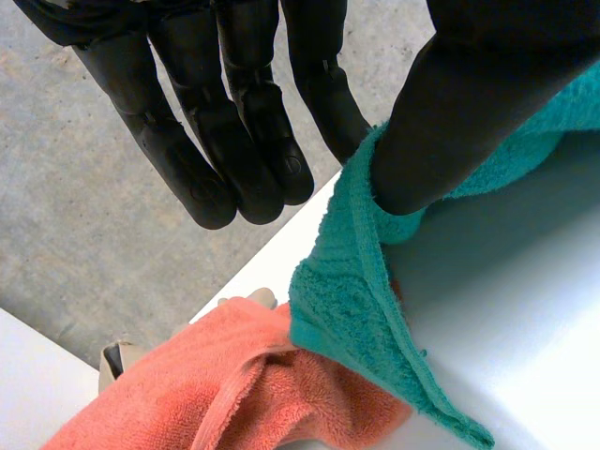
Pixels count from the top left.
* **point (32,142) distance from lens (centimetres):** 51
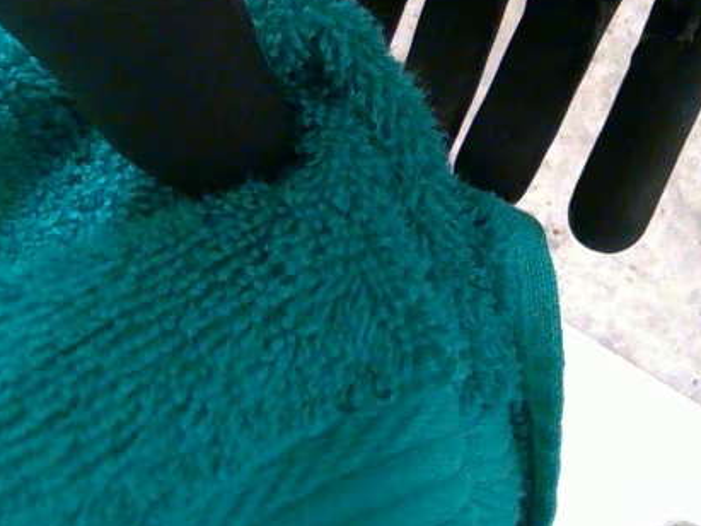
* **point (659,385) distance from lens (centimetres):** 65
